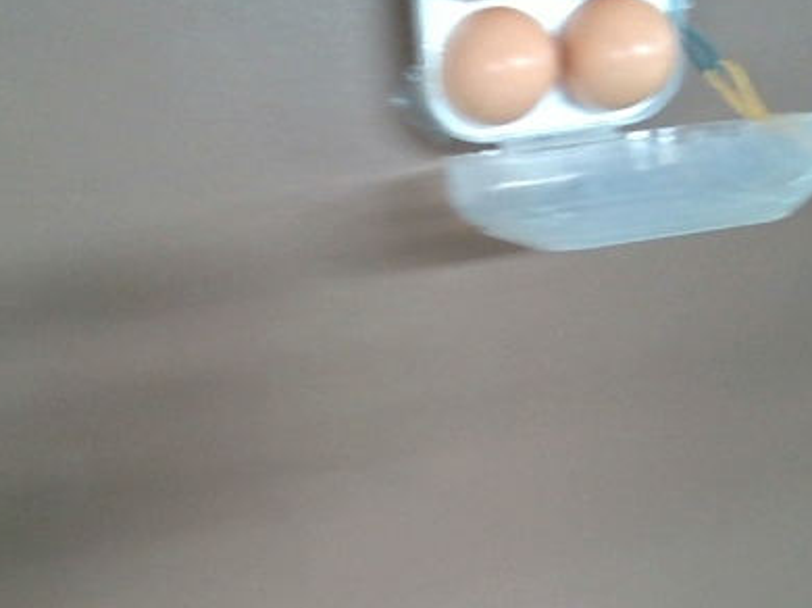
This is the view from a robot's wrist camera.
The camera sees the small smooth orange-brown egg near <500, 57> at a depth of 28.2 centimeters.
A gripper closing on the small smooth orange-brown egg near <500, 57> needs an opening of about 4.0 centimeters.
